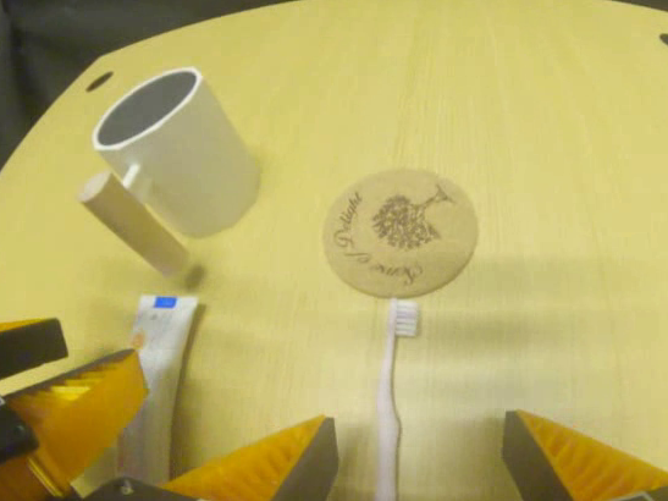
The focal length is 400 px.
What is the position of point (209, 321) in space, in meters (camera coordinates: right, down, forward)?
(-0.080, 0.050, 0.236)

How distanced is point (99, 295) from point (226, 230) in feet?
0.426

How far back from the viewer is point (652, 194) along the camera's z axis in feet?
0.646

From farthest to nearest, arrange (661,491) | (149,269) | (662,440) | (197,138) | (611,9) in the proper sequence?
(611,9) → (149,269) → (197,138) → (662,440) → (661,491)

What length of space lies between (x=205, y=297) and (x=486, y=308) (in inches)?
6.81

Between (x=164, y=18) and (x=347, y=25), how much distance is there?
435 mm

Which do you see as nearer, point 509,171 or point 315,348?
point 315,348

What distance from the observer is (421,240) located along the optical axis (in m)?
0.221

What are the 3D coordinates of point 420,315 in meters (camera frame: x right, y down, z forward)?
(0.045, 0.040, 0.203)

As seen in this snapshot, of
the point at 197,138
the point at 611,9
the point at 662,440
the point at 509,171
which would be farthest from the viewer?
the point at 611,9

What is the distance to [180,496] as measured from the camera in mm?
79

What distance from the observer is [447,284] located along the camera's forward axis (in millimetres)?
208

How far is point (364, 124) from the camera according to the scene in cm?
29.5

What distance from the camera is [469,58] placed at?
12.53 inches

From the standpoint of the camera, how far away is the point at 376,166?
0.267 meters

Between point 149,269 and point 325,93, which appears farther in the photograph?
point 325,93

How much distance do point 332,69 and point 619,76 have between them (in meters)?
0.282

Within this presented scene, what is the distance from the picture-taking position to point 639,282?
173 millimetres

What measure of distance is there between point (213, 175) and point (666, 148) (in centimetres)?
32.8

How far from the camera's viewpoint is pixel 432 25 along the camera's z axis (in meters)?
0.369

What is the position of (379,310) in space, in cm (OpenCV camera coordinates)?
(2.4, 3.7, 21.1)

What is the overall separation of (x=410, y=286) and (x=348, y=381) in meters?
0.067
